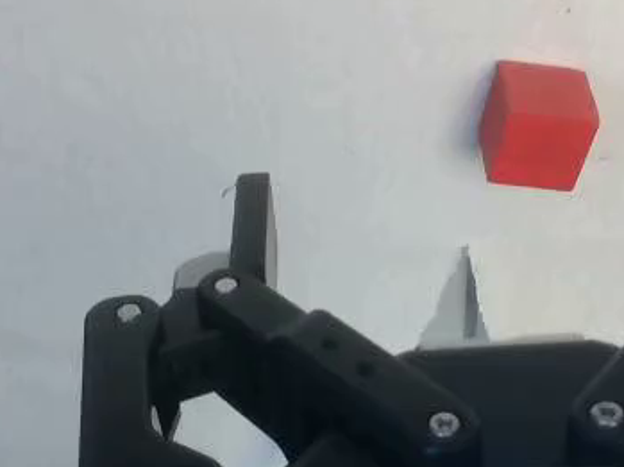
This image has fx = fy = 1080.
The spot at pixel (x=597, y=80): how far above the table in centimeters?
0.0
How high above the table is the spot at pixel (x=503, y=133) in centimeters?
4.9
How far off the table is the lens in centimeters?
52.5
